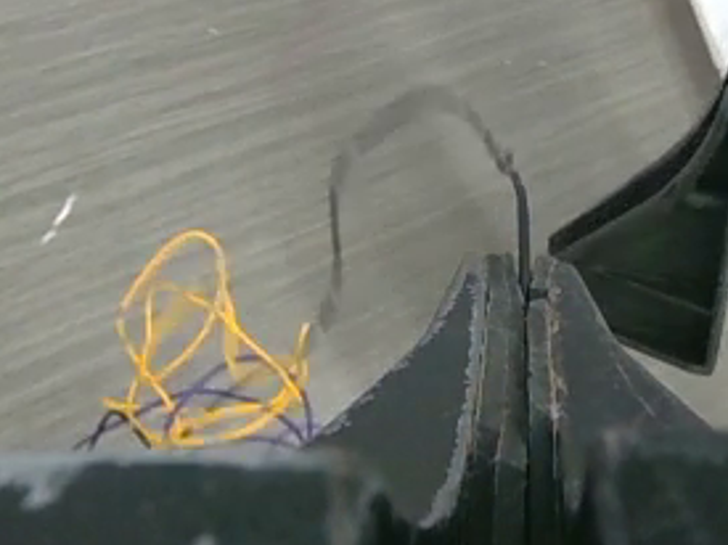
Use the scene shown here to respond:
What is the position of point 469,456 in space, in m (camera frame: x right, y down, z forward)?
(0.008, 0.013, 0.077)

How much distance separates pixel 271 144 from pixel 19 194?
0.107 metres

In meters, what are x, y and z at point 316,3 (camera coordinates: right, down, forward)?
(-0.023, -0.133, 0.516)

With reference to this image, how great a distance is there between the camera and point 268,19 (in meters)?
0.505

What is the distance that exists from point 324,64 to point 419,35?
5.6cm

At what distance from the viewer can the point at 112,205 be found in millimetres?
460

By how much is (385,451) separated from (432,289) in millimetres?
415

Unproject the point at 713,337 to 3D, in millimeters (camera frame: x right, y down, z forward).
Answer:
(120, 23, 349)

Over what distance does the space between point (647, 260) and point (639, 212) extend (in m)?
0.017

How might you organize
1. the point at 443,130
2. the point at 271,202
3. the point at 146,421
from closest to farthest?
1. the point at 146,421
2. the point at 271,202
3. the point at 443,130

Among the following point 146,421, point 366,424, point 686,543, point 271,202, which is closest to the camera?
point 686,543

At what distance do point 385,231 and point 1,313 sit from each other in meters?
0.164

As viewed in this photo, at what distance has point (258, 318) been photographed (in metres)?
0.466

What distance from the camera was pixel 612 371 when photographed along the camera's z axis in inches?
3.78

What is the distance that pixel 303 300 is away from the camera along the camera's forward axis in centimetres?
47.4

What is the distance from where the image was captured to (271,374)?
462 millimetres

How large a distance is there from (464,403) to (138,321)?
37.4cm

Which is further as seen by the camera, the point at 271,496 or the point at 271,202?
the point at 271,202

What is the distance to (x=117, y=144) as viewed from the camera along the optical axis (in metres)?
0.467

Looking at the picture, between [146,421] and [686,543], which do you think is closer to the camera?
[686,543]

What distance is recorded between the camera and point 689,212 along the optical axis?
33.7 centimetres

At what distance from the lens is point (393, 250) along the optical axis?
0.494 metres

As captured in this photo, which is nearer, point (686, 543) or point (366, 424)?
point (686, 543)
